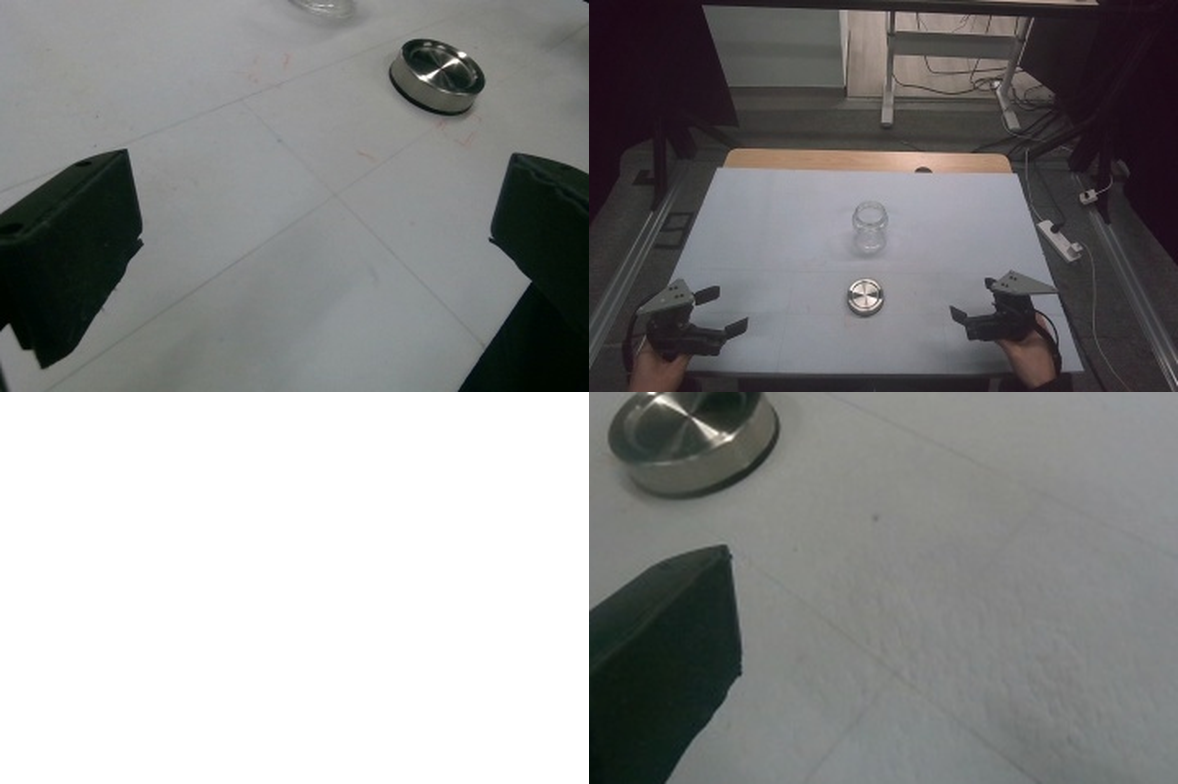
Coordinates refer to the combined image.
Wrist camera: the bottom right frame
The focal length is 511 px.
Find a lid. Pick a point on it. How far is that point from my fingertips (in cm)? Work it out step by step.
Where the fingertips would meet: at (982, 571), depth ~ 11.2 cm
Lid: at (693, 428), depth ~ 22.8 cm
Forward = object depth - fingertip depth = 22.8 - 11.2 = 11.6 cm
Right of the fingertips ~ -12.0 cm
Down from the fingertips ~ -5.6 cm
Total distance = sqrt(forward**2 + right**2 + down**2) = sqrt(11.6**2 + (-12.0)**2 + (-5.6)**2) = 17.6 cm
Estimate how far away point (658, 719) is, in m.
0.066
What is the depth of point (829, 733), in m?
0.158
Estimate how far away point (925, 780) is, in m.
0.146
